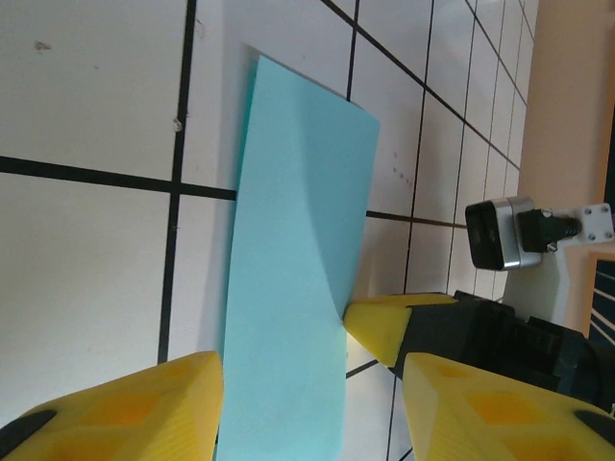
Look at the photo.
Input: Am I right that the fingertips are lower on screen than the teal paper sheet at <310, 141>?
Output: yes
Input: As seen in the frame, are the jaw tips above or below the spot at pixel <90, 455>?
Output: above
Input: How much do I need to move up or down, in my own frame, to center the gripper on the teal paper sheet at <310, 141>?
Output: up: 3.0 centimetres
